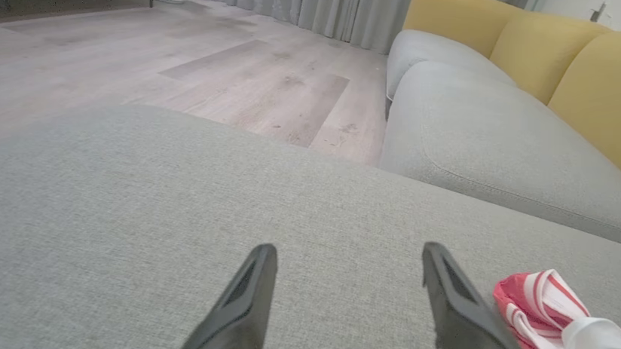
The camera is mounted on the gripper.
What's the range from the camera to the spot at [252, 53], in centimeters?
Approx. 234.6 cm
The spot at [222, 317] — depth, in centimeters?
Approx. 7.6 cm
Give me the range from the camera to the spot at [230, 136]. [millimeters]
Approx. 454 mm
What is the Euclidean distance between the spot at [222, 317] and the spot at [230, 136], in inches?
Approx. 15.4 in
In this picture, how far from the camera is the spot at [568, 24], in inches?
Approx. 63.0 in
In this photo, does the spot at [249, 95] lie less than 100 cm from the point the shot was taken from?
Nope
